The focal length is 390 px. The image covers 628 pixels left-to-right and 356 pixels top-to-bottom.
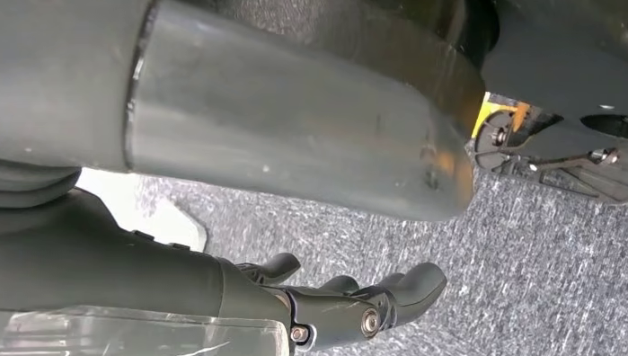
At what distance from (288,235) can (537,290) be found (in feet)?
2.228

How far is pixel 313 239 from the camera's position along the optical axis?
3.492 feet

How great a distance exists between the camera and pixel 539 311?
2.106 ft

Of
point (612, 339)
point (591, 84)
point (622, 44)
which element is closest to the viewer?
point (622, 44)

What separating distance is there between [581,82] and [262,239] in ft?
3.717

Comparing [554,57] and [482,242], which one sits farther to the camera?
[482,242]

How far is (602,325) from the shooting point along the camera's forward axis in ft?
1.879

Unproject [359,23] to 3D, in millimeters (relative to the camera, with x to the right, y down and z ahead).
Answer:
(11, -35, 88)

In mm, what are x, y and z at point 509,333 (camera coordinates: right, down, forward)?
(356, 282, 672)

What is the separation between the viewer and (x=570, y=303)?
0.609 m

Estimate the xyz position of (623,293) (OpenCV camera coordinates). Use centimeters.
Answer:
(47.7, 17.8, 55.7)

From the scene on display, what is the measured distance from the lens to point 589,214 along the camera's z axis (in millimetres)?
603

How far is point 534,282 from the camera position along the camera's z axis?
65.4 cm

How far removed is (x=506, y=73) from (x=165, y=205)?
1.567 m

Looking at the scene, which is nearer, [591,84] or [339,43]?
[339,43]

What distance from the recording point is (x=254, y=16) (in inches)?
3.51

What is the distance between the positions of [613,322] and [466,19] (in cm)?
67.7

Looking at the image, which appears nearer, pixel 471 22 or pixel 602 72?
pixel 471 22

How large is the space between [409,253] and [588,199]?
14.35 inches

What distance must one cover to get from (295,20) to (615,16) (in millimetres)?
103

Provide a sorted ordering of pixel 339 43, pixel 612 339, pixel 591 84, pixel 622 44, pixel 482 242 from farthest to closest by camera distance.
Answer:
pixel 482 242
pixel 612 339
pixel 591 84
pixel 622 44
pixel 339 43

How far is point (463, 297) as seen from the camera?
747mm

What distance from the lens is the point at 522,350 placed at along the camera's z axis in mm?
653
